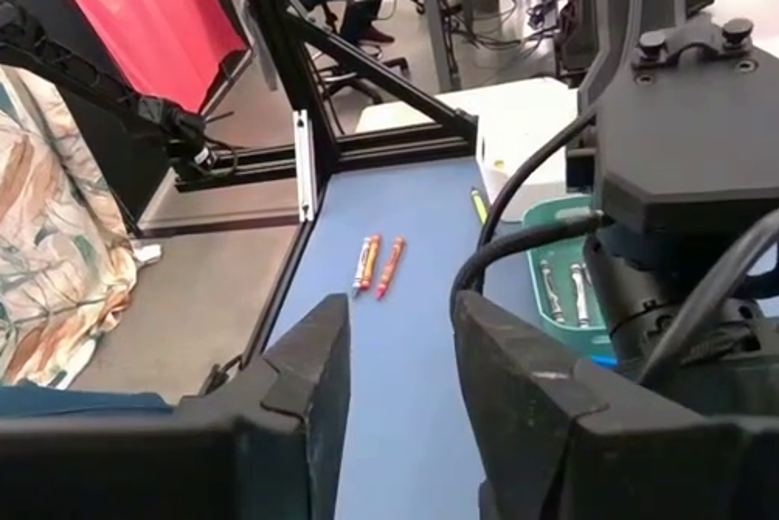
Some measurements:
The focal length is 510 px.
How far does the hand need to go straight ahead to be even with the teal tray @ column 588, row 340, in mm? 234 mm
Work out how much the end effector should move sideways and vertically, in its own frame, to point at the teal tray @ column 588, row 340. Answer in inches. 6.6 in to the right; 5.9 in down
